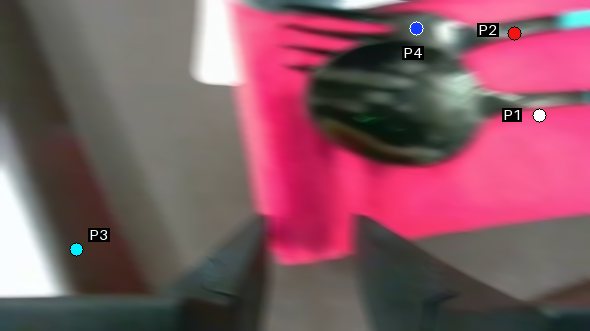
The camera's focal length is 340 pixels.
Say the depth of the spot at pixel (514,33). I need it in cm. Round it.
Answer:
12 centimeters.
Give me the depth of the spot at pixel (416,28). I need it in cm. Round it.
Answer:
12 centimeters.
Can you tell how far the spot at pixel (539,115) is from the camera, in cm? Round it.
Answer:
12 centimeters.
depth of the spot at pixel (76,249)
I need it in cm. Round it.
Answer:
14 centimeters.
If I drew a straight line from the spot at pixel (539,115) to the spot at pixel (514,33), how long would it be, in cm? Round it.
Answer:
3 centimeters.
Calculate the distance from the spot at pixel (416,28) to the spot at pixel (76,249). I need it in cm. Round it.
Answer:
16 centimeters.
